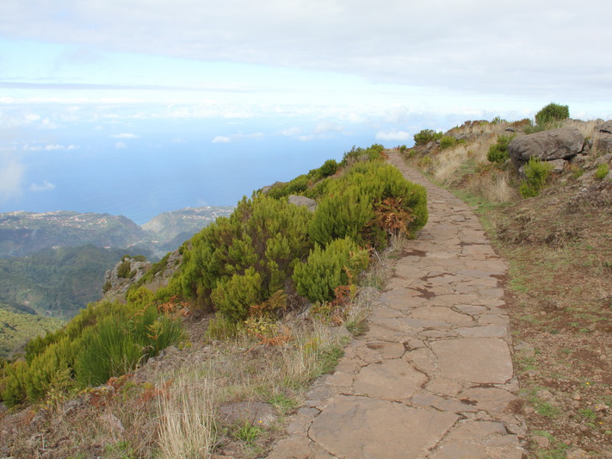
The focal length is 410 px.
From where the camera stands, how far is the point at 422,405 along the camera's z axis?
2645mm

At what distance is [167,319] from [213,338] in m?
0.66

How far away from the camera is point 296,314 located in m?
5.34

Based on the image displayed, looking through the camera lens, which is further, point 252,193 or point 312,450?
point 252,193

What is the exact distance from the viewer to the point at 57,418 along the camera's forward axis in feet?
8.71

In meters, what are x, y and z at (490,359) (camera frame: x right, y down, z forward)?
(1.43, 1.01, 3.25)

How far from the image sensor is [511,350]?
3394mm

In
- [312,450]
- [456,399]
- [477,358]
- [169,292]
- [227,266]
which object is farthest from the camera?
[169,292]

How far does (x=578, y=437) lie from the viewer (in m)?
2.18

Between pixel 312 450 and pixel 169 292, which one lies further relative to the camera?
pixel 169 292

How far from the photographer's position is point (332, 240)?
6050 millimetres

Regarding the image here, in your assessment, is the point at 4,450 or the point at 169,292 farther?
the point at 169,292

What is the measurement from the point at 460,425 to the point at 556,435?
47 centimetres

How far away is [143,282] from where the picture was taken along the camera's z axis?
17424 mm

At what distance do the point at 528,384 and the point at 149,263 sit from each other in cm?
2278

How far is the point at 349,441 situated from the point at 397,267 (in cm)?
381

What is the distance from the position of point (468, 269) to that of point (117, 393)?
180 inches

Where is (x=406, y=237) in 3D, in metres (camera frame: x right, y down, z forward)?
(1.75, 0.14, 7.25)

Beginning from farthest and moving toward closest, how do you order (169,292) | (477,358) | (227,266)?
1. (169,292)
2. (227,266)
3. (477,358)

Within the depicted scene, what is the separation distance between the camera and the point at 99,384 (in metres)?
3.80

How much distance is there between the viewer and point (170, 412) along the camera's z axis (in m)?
2.24

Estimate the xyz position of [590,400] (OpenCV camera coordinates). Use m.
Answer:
(1.71, 1.03, 2.52)

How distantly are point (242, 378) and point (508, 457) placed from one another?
1.78 meters
